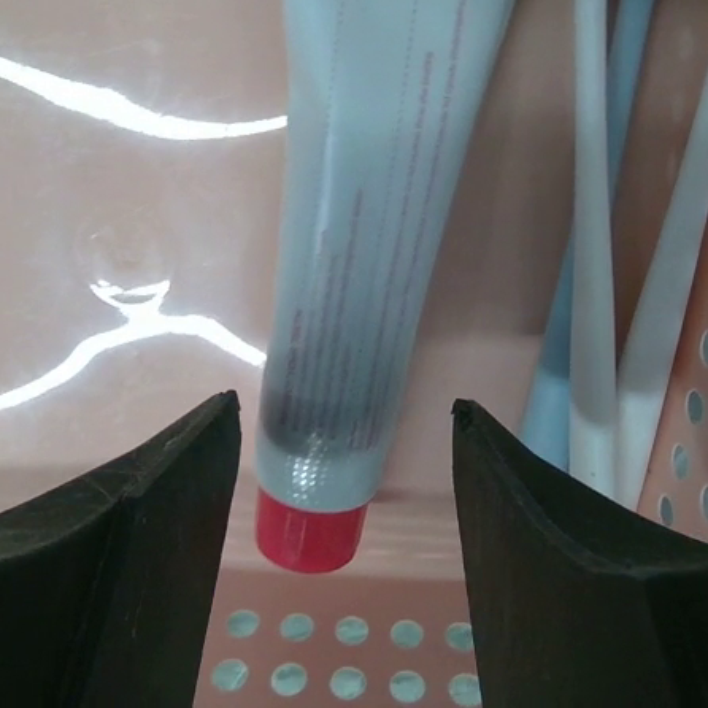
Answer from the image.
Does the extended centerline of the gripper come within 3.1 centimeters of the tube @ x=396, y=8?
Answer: No.
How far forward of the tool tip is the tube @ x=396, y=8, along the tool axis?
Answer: Approximately 4.5 centimeters.
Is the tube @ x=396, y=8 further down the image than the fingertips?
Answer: No.
